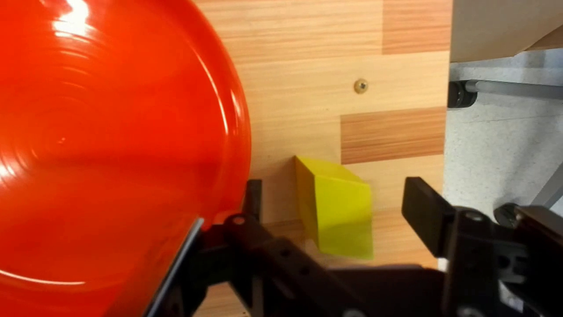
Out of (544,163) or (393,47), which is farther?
(544,163)

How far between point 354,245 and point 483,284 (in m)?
0.081

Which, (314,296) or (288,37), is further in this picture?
(288,37)

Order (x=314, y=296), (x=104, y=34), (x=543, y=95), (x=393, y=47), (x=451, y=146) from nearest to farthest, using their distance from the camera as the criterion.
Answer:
(x=314, y=296) < (x=104, y=34) < (x=393, y=47) < (x=543, y=95) < (x=451, y=146)

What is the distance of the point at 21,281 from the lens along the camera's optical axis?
0.171 metres

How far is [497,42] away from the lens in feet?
1.768

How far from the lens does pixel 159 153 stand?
16.9 cm

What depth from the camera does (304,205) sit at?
6.99 inches

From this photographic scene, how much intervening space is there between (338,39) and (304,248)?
0.405 feet

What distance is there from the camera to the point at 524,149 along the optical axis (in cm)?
98.0

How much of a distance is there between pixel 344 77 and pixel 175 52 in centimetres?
8.9

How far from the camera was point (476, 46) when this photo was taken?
1.833 feet

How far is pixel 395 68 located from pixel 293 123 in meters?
0.065

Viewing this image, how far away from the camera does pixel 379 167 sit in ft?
0.635

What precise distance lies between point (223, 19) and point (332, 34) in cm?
5.7

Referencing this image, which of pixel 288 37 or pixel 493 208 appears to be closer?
pixel 288 37

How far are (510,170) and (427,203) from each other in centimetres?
105.2

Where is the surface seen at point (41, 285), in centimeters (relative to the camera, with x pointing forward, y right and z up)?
(17.3, -12.9, -6.7)

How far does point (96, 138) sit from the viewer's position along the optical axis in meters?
0.164

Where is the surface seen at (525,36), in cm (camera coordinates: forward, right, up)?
(51.7, 38.9, 19.7)

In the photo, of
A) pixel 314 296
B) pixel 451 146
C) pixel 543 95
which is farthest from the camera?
pixel 451 146

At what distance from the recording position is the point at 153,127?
166mm

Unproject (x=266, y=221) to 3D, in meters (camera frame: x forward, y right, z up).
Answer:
(0.192, -0.009, -0.037)
